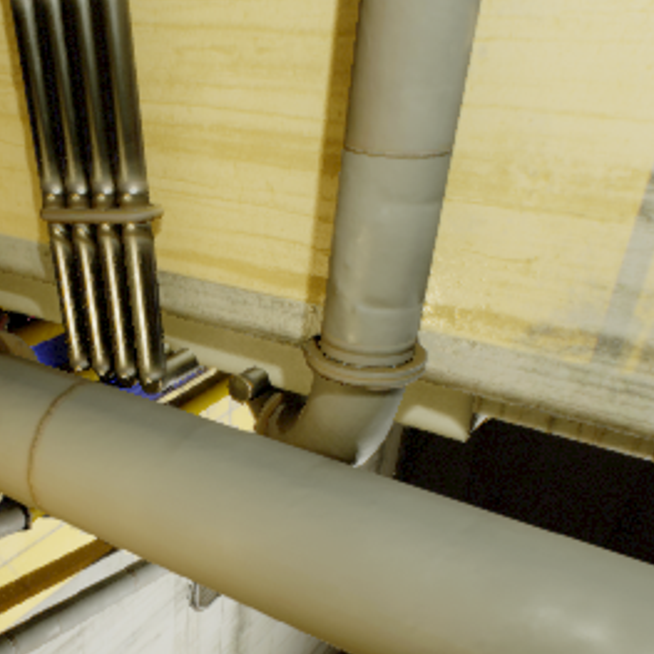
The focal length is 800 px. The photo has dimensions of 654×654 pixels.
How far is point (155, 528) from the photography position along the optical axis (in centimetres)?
226

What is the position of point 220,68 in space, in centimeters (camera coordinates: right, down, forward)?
(-32, -70, 242)

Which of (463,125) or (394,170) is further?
(463,125)

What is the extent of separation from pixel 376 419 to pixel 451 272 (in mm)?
422

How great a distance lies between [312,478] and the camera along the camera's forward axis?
2205 mm

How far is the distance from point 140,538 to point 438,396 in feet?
3.25

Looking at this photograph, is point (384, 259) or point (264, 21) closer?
point (384, 259)

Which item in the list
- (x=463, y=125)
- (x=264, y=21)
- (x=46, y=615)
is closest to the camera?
(x=463, y=125)

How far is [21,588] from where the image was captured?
20.2 feet

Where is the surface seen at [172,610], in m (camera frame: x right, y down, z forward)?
(-1.76, 3.29, 8.73)

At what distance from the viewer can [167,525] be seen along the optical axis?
2.24 meters

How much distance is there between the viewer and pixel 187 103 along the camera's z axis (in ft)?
8.19

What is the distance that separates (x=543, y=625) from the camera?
6.09 ft

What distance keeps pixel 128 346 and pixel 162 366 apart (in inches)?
5.5

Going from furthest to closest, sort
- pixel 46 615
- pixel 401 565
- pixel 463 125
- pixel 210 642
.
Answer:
pixel 210 642 → pixel 46 615 → pixel 463 125 → pixel 401 565

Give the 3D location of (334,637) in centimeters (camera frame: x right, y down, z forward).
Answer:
(3, 84, 208)

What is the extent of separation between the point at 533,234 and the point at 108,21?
1.28 metres

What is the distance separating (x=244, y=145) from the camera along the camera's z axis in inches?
96.5

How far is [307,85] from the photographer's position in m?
2.33

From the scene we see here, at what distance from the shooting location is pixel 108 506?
2.33m

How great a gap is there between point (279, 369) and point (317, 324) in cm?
29

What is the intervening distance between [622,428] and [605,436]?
132 millimetres

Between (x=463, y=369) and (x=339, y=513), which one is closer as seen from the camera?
(x=339, y=513)
